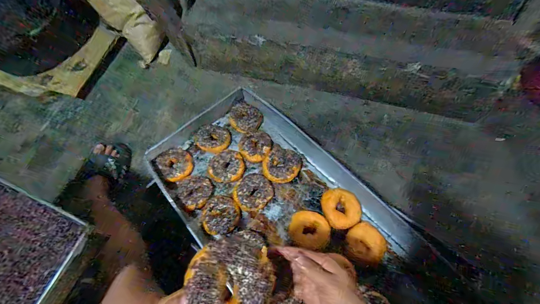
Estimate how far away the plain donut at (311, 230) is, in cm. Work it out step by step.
Opposite edges: (287, 230), (331, 230)
Physical size ≈ 10.9 cm
Size in the image = 331 − 287 = 44 px
Focal length ≈ 260 px
Depth = focal length × physical size ÷ size in the image = 260 × 10.9 ÷ 44 = 64.4 cm
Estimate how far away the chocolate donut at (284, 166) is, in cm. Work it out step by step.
Opposite edges: (292, 150), (271, 181)
Physical size ≈ 10.6 cm
Size in the image = √((292 − 271)² + (181 − 150)²) = 37 px
Depth = focal length × physical size ÷ size in the image = 260 × 10.6 ÷ 37 = 74.5 cm
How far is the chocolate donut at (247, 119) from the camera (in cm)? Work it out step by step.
Opposite edges: (230, 108), (259, 127)
Physical size ≈ 10.4 cm
Size in the image = √((259 − 230)² + (127 − 108)²) = 35 px
Depth = focal length × physical size ÷ size in the image = 260 × 10.4 ÷ 35 = 77.3 cm
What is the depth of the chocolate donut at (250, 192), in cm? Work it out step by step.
Opposite edges: (266, 178), (239, 207)
Physical size ≈ 10.6 cm
Size in the image = √((266 − 239)² + (207 − 178)²) = 40 px
Depth = focal length × physical size ÷ size in the image = 260 × 10.6 ÷ 40 = 68.9 cm
